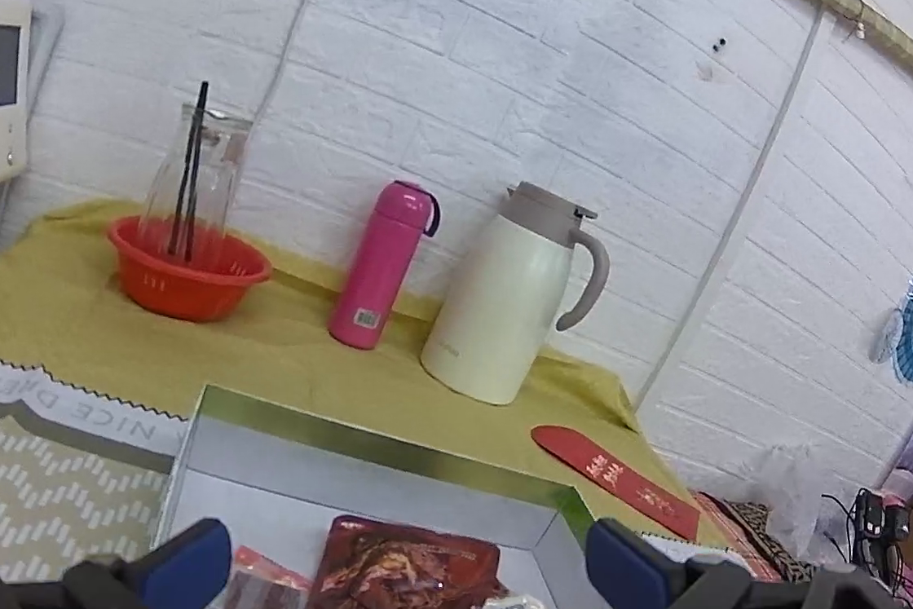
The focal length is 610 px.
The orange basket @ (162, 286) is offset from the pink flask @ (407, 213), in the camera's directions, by 23.4 centimetres to the left, 9.7 centimetres down and 12.0 centimetres back.
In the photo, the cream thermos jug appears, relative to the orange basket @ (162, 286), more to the right.
